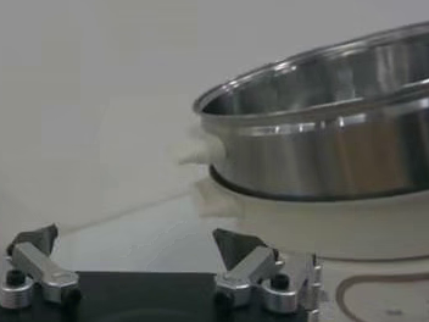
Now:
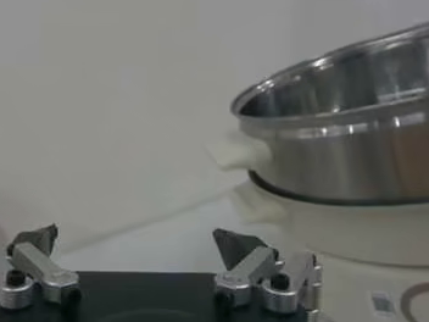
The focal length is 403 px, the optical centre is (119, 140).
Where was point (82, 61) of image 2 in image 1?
[60, 55]
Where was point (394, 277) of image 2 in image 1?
[331, 270]
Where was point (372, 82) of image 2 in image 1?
[328, 86]
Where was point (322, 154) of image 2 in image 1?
[273, 151]
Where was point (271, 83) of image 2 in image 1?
[235, 84]
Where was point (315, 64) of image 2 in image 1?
[277, 67]
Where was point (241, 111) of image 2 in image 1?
[204, 109]
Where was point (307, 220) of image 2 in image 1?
[256, 214]
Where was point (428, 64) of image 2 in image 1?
[379, 71]
